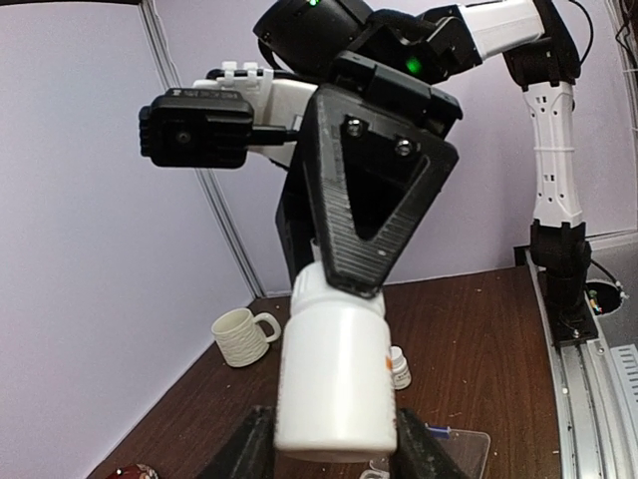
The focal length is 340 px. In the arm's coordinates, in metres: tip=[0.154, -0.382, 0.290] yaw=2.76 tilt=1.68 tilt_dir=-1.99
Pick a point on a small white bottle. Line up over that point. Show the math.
Small white bottle: at (402, 376)
Spot straight below the gripper: (332, 423)
Error right in the picture ≈ 0.018 m
Error up in the picture ≈ 0.287 m
Picture right, in the arm's axes = (cos(yaw), sin(yaw)) = (cos(2.76), sin(2.76)) = (-0.928, 0.372)
Picture up, in the arm's axes = (-sin(yaw), cos(yaw)) = (-0.372, -0.928)
Move = error right · picture right + error up · picture up = 0.018 · (-0.928, 0.372) + 0.287 · (-0.372, -0.928) = (-0.123, -0.260) m
Goal = tip + move = (0.154, -0.382) + (-0.123, -0.260) = (0.031, -0.642) m
Distance to move = √((-0.123)² + (-0.260)²) = 0.288 m
Lined up before moving (within 0.02 m)? 0.288 ≥ 0.02, so no
